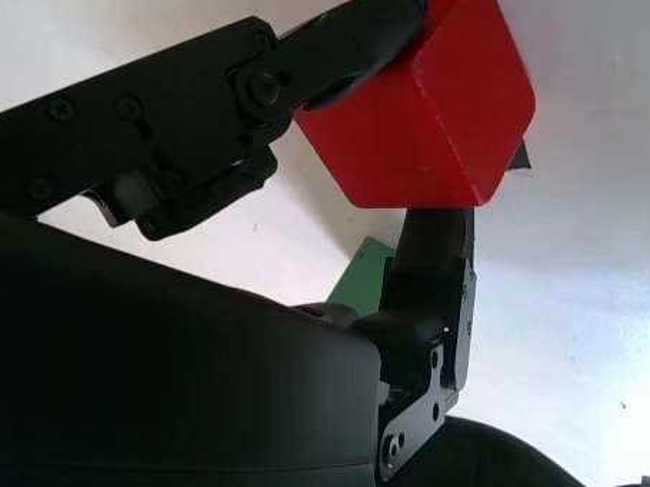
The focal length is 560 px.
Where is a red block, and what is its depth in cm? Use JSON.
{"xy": [427, 136], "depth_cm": 13.9}
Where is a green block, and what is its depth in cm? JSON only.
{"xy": [357, 290], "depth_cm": 26.8}
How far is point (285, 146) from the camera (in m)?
0.27
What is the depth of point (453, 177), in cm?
14.6
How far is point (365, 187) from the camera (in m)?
0.17
